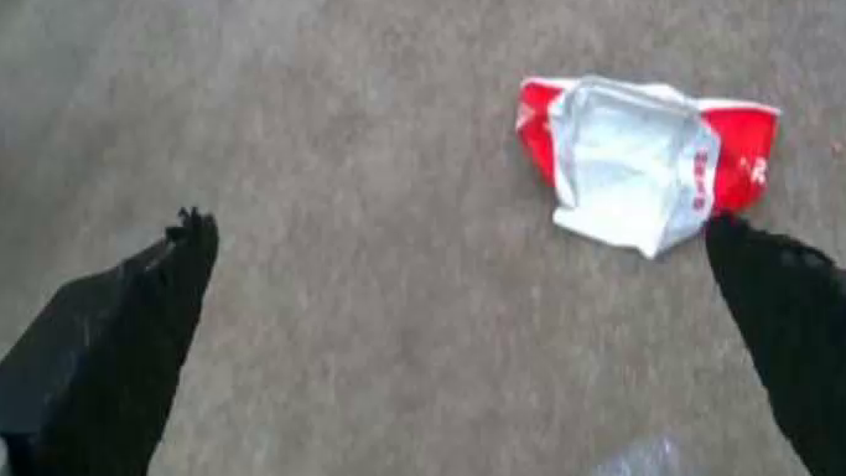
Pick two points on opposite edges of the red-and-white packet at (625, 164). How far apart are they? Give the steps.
Real size ≈ 14.3 cm
Endpoints: (521, 144), (763, 192)
Apparent size = √((763 - 521)² + (192 - 144)²) = 247 px
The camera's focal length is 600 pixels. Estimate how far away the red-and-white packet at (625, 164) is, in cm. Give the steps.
Distance = focal length × real size / apparent size = 600 × 14.3 / 247 = 34.7 cm
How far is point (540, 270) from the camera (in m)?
0.387
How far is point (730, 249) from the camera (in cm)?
11.5
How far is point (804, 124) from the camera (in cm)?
38.5
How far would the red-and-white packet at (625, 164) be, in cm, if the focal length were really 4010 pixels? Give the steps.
Distance = focal length × real size / apparent size = 4010 × 14.3 / 247 = 232.2 cm
